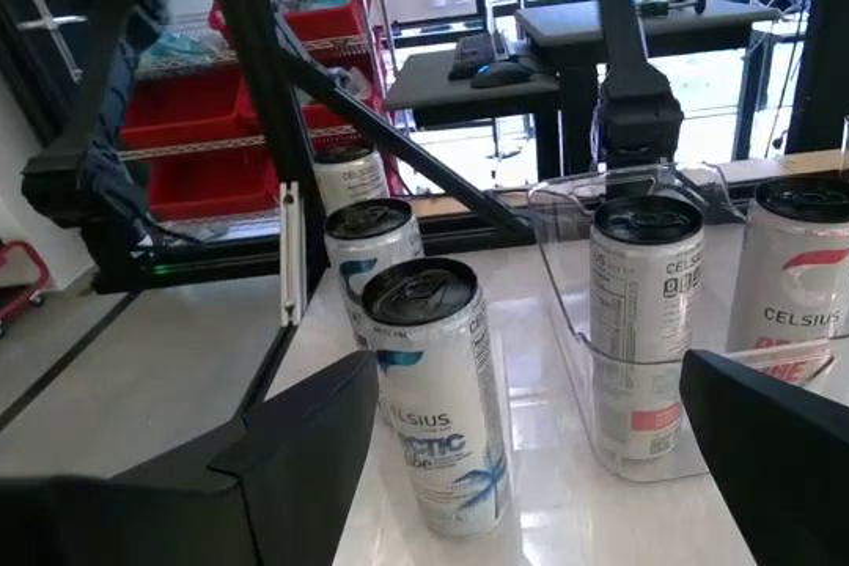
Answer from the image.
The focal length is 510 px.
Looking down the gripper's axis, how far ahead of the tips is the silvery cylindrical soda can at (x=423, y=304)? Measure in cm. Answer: 11.7 cm.
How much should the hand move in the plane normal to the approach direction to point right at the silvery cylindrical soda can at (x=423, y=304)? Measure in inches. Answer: Shift 1.5 in left and 1.3 in down.
